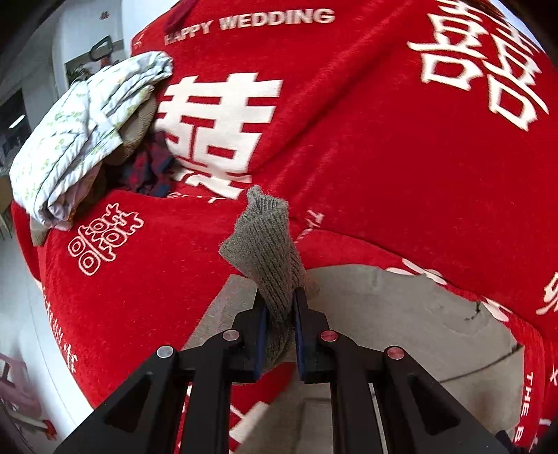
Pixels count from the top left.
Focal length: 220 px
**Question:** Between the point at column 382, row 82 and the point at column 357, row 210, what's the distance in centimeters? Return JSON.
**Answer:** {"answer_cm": 20.9}

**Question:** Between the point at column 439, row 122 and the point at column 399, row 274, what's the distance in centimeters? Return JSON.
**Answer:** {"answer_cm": 23.7}

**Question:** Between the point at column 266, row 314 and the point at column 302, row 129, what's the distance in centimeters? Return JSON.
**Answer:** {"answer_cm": 30.3}

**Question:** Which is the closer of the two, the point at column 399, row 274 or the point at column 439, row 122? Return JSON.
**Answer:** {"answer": "point at column 439, row 122"}

